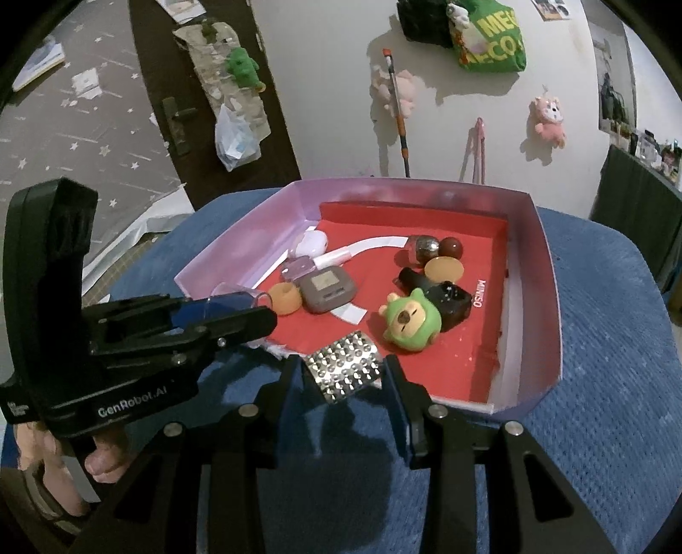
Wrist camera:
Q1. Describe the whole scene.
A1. A black gripper holds a shiny studded object near an open pinkish-purple box with a red bottom, which contains assorted small items including a green figure with an animal face. The box rests on a blue fabric surface, and another black gripper device is held by a hand on the left. Behind it are a pale wall with plush toys hanging on it and a dark door with a bag hanging from it.

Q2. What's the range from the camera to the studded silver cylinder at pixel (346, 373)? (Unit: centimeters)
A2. Close to 9 centimeters.

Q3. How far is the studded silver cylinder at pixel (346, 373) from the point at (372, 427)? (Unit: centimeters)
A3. Looks like 8 centimeters.

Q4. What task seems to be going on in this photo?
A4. Moving small items with a gripper

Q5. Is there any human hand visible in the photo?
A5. Yes, at the lower left

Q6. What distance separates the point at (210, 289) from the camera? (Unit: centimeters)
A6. The depth is 25 centimeters.

